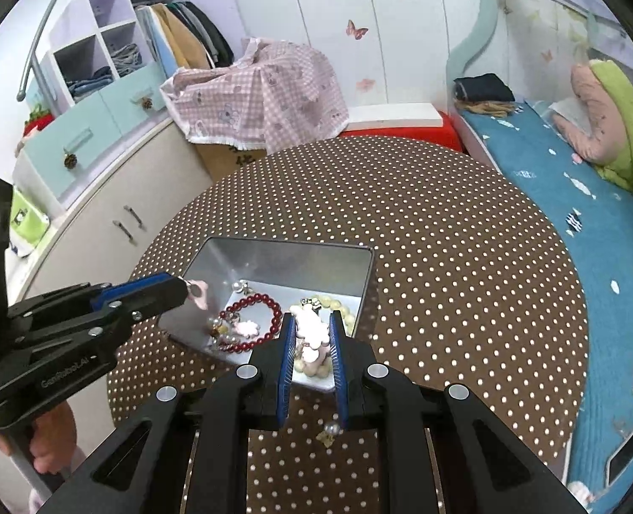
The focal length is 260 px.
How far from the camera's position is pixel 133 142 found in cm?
79.9

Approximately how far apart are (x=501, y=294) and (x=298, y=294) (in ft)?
0.607

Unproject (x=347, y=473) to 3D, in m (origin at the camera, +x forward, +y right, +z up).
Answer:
(0.131, 0.022, -0.147)

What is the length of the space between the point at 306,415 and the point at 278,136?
0.893 metres

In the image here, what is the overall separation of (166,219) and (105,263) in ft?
1.087

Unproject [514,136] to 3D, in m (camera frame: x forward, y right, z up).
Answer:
(0.835, 0.902, 0.546)

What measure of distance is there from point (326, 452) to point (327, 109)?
135.0 centimetres

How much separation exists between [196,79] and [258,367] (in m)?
1.236

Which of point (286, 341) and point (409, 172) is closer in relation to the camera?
point (286, 341)

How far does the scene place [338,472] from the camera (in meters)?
0.133

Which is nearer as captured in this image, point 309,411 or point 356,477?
point 356,477

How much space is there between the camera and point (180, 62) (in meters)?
0.832

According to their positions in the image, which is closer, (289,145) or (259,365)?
(259,365)

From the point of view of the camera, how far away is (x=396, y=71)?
1.193m

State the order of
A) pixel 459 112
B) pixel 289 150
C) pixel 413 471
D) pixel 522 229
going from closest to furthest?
pixel 413 471 → pixel 522 229 → pixel 289 150 → pixel 459 112

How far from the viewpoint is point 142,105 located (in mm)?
787

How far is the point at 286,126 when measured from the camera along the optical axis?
33.29 inches

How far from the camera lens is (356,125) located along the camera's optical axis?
4.123ft

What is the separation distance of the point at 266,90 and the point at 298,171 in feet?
1.953

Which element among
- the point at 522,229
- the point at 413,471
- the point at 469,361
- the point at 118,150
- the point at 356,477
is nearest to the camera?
the point at 413,471

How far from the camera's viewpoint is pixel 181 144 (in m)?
0.948

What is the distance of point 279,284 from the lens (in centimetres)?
24.2

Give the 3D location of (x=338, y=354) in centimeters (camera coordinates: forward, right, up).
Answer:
(8.6, 0.8, -3.4)
